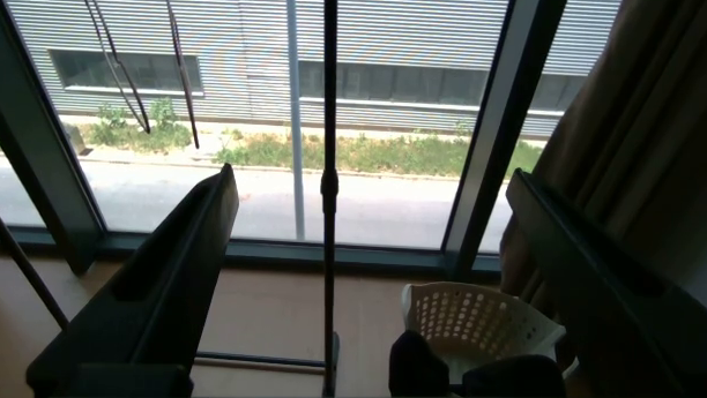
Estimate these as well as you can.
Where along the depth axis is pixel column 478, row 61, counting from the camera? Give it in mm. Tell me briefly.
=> I'd estimate 891 mm.
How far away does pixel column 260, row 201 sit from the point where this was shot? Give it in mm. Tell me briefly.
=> Approximately 1175 mm.
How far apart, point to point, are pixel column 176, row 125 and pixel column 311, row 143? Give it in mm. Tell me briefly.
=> It comes to 364 mm.
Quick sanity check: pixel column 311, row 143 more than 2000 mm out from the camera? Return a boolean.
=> false
